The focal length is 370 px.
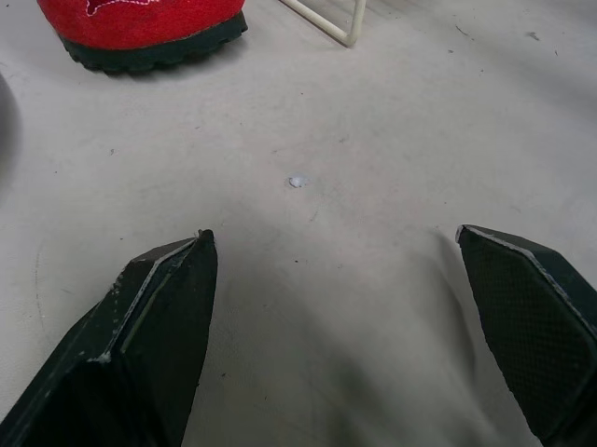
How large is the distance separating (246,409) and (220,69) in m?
0.13

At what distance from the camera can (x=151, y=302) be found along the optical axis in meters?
0.06

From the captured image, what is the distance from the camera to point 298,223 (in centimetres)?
11.6

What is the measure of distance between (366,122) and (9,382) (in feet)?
0.44

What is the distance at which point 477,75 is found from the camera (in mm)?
167

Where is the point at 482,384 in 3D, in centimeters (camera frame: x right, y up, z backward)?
(4.5, -4.2, -9.1)

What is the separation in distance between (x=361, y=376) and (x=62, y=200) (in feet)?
0.34

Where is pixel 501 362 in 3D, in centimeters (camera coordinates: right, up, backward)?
(4.3, -3.2, -7.9)

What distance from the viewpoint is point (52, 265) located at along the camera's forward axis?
0.330 ft

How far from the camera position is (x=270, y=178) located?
0.410 feet

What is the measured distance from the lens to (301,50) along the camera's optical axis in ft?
0.56

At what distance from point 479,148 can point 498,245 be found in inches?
2.81

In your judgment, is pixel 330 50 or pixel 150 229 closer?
pixel 150 229

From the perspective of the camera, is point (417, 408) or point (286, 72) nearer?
point (417, 408)

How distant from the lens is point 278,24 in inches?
7.09

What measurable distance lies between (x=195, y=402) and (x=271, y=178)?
0.235 ft

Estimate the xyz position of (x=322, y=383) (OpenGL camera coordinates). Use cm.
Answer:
(0.5, -4.1, -8.9)

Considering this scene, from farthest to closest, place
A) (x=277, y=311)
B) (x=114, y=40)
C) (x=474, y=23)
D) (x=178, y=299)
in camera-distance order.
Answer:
(x=474, y=23)
(x=114, y=40)
(x=277, y=311)
(x=178, y=299)

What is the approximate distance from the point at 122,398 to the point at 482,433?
0.08m

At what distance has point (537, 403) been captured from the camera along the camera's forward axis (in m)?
0.07

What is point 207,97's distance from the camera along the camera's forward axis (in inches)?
5.77

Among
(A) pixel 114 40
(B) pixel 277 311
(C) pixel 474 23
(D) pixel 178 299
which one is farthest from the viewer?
(C) pixel 474 23

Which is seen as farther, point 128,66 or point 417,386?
point 128,66
